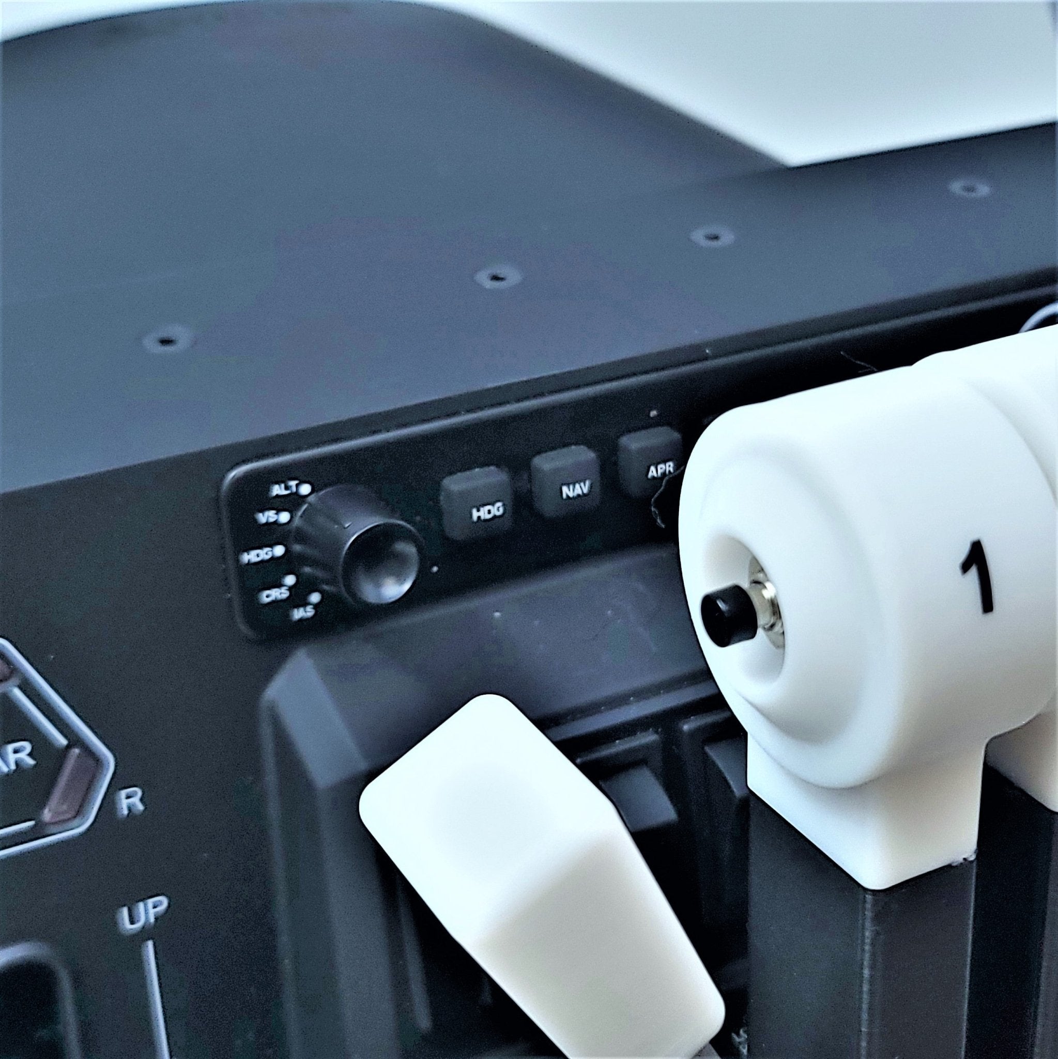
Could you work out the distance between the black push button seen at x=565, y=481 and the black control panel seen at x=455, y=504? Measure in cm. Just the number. 1.9
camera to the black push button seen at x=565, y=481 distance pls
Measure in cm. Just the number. 35.0
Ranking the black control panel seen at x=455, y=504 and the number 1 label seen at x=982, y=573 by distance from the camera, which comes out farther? black control panel
